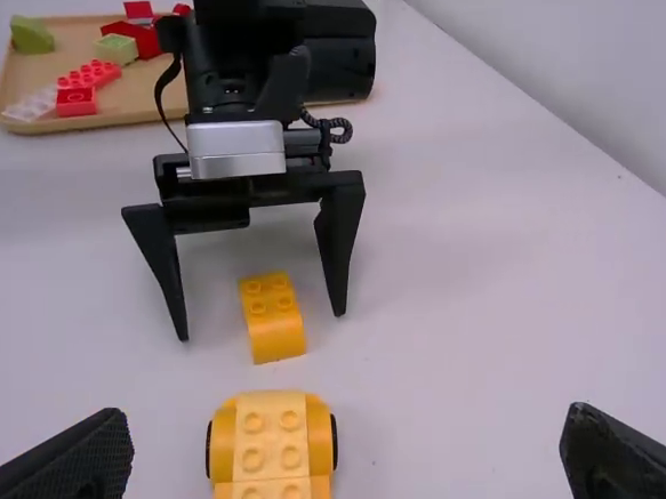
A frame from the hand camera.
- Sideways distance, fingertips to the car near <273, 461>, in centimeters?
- 3.0 centimeters to the left
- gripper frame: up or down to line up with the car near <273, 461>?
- down
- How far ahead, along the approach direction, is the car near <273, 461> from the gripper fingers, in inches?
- 2.5 inches
